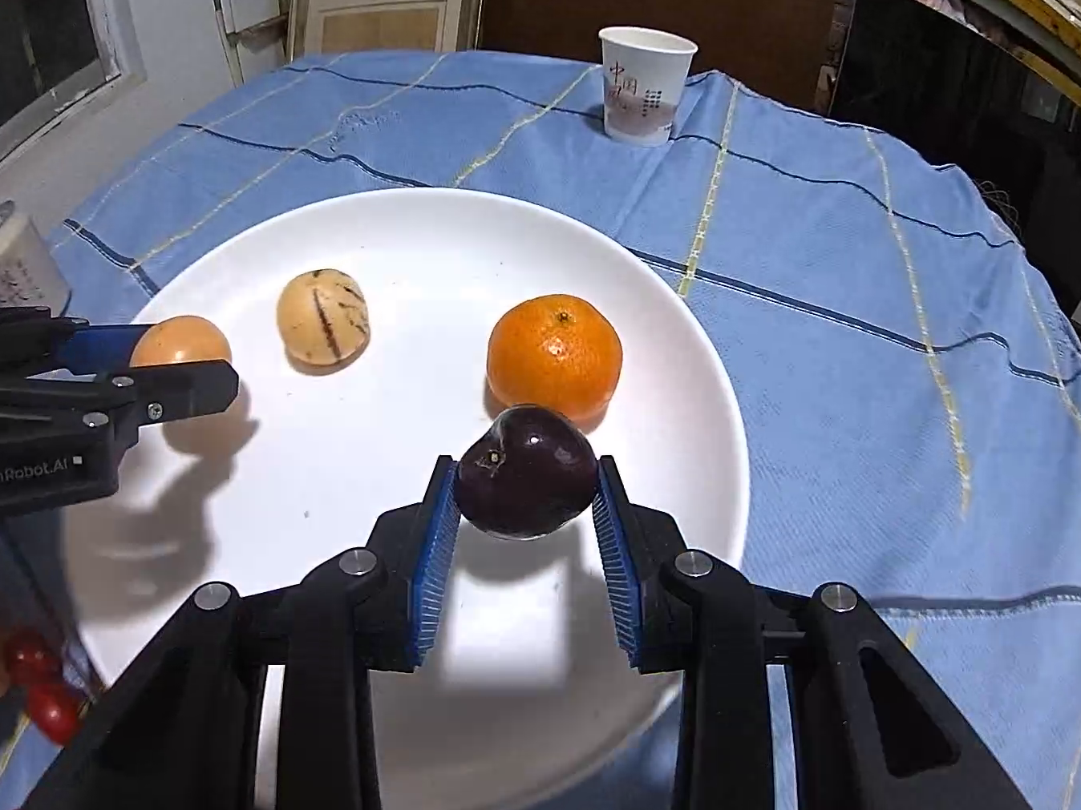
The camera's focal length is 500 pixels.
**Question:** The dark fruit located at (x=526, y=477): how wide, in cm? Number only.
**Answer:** 3.2

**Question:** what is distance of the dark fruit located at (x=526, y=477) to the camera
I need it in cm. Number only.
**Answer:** 10.5

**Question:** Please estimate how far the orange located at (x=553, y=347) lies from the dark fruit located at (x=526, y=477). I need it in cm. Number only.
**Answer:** 6.2

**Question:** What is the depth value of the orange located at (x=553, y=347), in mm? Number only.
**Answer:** 159

